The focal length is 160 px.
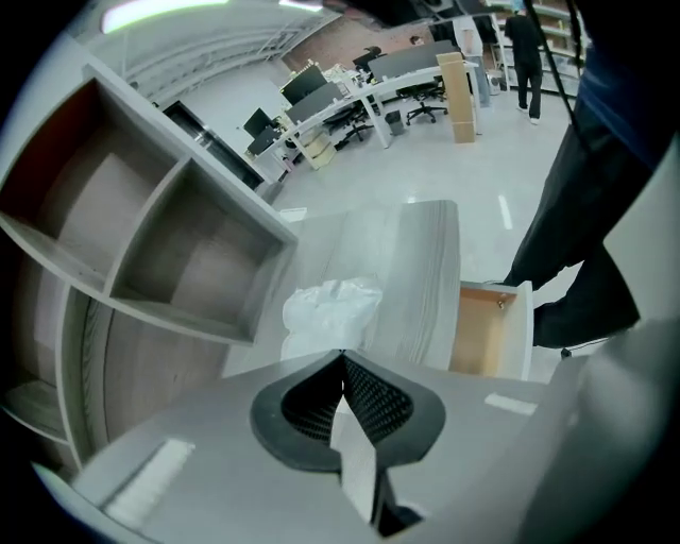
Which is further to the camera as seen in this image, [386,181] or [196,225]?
[386,181]

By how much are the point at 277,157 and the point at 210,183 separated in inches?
143.97

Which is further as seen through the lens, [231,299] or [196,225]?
[231,299]

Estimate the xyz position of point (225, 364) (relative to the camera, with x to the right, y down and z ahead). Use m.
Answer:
(-0.274, 0.226, 0.301)

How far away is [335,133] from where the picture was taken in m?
2.885

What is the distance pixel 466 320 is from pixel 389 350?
17.1 centimetres

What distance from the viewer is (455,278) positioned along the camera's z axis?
0.163 m

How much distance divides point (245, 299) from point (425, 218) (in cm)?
42.6

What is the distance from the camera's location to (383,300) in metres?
0.199

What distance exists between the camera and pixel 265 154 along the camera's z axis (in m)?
2.421

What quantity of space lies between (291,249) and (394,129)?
2397 millimetres

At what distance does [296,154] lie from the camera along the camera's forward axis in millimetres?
3150

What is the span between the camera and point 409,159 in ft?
4.453

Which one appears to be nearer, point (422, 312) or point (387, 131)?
point (422, 312)

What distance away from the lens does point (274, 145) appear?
2.098m

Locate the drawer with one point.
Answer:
(486, 329)

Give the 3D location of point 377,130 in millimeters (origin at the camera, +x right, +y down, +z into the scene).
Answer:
(441, -1677, 1515)

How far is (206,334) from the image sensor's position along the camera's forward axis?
20.9 cm
